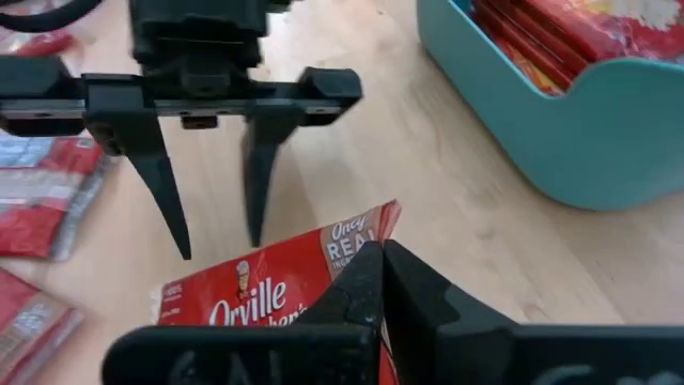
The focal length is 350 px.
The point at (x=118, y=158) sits 28cm from the camera.
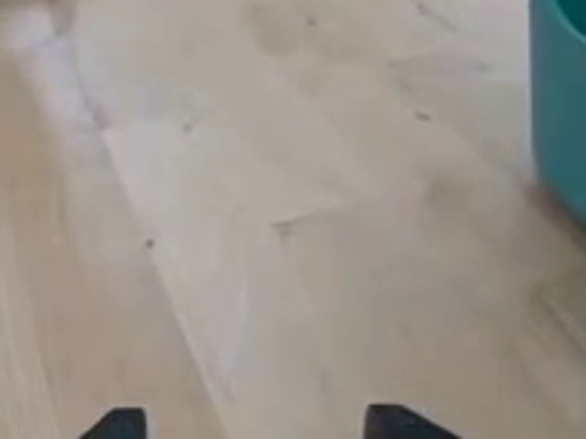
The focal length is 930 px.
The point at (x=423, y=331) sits 30cm from the camera.
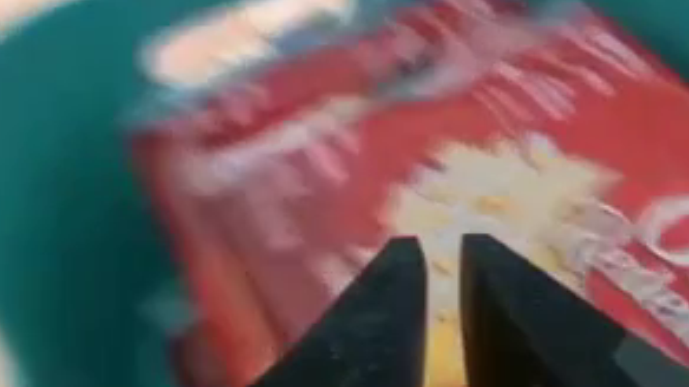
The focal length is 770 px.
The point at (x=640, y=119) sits 16cm from the camera.
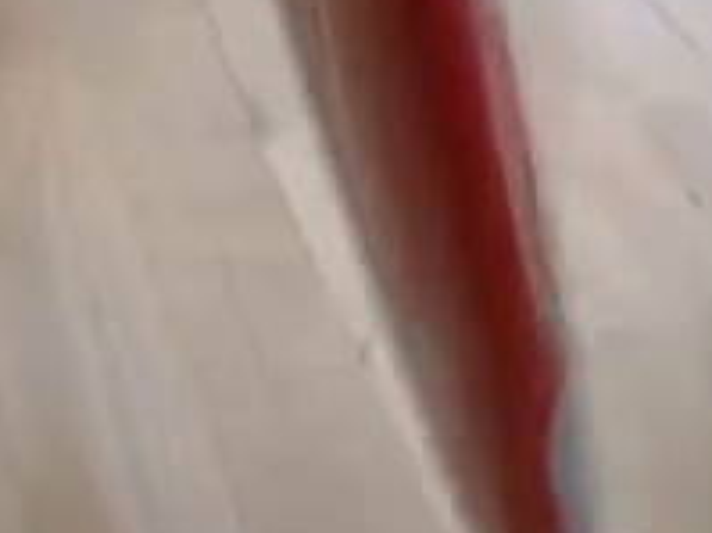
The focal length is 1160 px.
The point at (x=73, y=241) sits 31cm from the camera.
